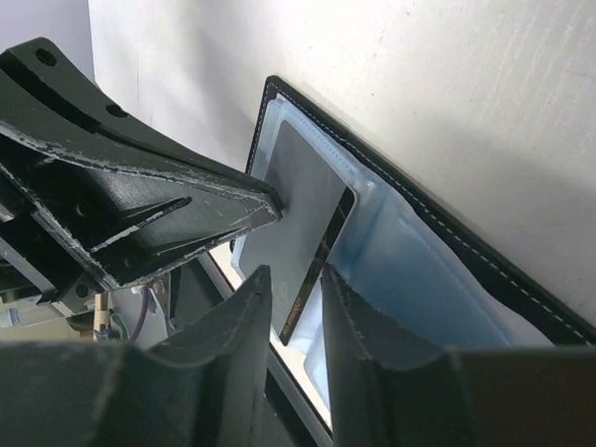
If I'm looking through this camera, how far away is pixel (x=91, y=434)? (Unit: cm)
Estimated at 3.3 cm.
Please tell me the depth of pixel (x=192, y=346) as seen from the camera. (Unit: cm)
Around 7.5 cm.
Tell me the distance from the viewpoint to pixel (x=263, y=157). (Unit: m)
Close to 0.176 m.
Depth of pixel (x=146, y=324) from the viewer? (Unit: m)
0.496 m.
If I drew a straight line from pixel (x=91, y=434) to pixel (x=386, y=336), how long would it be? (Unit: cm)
Close to 6.0 cm.
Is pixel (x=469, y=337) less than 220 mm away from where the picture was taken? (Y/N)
Y.
